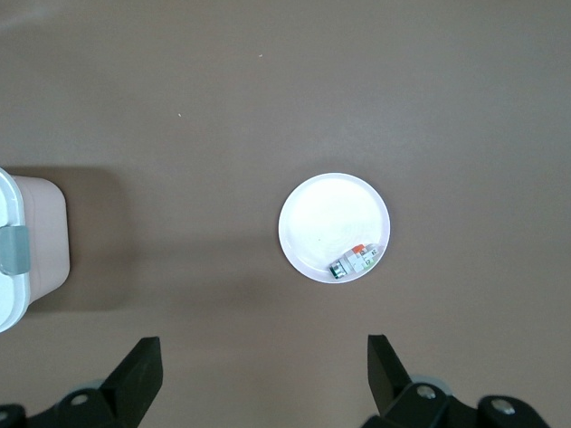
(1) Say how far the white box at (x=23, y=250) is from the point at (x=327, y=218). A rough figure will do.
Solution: About 18 inches, straight-line.
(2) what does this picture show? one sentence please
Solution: it shows a view from above of a white plate with a small printed item on it, a white container at the left edge, and black gripper fingers at the bottom.
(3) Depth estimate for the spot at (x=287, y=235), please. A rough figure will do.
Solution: Close to 23 inches.
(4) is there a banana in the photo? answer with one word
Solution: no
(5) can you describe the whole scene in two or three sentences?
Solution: a round white plate sits on a plain greyish-brown surface, with a small white item with orange and green markings resting near its edge. part of a white container with a grey-blue latch pokes in from the left. two black gripper fingers show along the bottom.
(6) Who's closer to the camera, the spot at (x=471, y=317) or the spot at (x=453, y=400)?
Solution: The spot at (x=453, y=400) is nearer the lens.
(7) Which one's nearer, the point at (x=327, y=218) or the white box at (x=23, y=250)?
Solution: The white box is nearer the lens.
